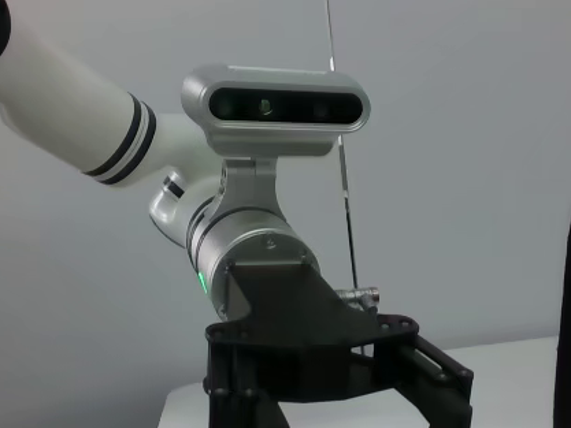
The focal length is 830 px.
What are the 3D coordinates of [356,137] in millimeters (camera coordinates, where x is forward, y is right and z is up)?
(812, 70, 75)

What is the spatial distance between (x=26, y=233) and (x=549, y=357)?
50.5cm

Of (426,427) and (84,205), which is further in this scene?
(84,205)

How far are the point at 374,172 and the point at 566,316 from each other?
530 millimetres

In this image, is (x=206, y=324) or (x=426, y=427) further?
(x=206, y=324)

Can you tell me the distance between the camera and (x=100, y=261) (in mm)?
810

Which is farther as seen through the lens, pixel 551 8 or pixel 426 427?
pixel 551 8

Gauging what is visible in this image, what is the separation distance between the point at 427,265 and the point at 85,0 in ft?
1.363

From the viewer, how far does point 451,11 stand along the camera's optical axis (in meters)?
0.801

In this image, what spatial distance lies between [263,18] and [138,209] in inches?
8.60

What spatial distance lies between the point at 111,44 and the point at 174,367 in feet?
1.043

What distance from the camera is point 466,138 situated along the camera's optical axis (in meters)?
0.817

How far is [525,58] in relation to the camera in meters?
0.809

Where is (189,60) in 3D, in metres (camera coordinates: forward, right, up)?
(0.796, -0.091, 0.145)

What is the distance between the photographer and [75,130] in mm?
476

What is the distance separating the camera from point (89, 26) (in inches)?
31.07

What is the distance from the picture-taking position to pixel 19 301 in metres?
0.811

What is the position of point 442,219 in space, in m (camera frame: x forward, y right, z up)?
(0.825, 0.158, -0.005)

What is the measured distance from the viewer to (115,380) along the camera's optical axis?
82.4cm

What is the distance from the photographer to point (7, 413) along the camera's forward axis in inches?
32.41

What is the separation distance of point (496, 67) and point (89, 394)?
20.18 inches
